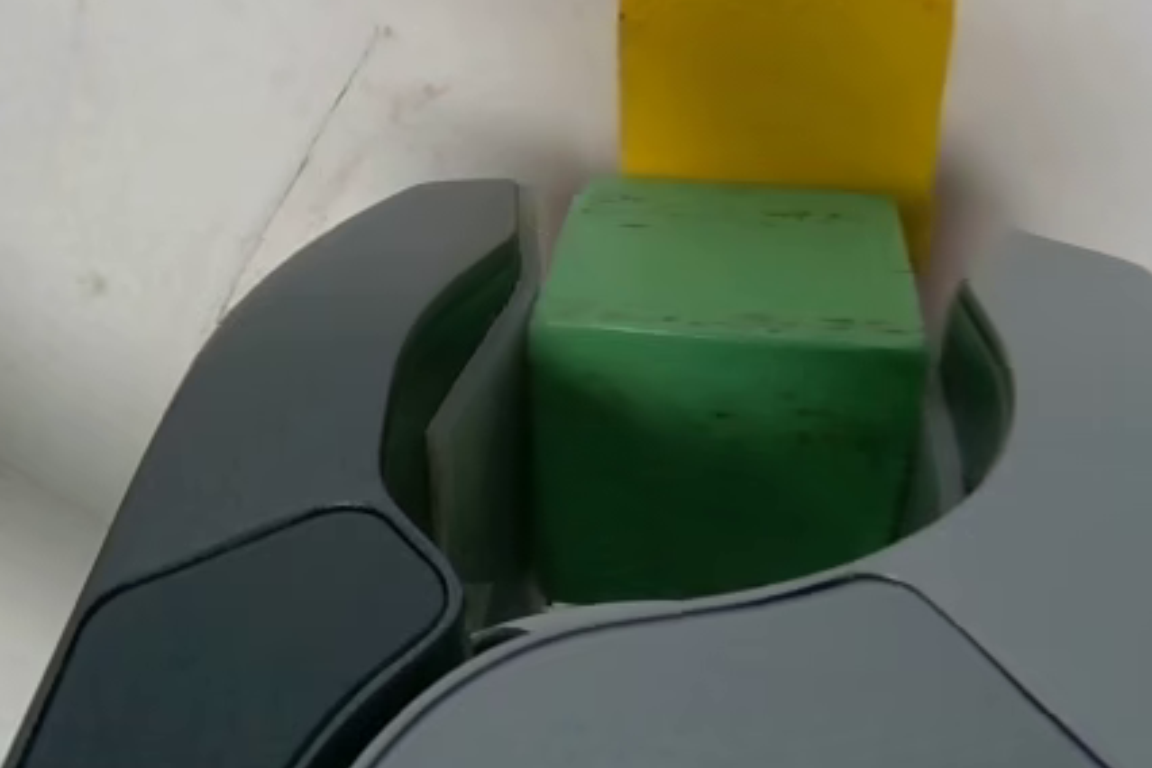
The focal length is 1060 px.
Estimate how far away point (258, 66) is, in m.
0.18
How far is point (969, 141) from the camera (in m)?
0.17
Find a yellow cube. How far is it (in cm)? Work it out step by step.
Location: (782, 41)
Edge pixels: (620, 57), (942, 93)
Apparent span = sqrt((942 - 620)**2 + (93 - 57)**2) = 324 px
Actual span ~ 3.9 cm
Depth = focal length * actual span / apparent span = 1060 * 3.9 / 324 = 12.8 cm
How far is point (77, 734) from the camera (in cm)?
6.3
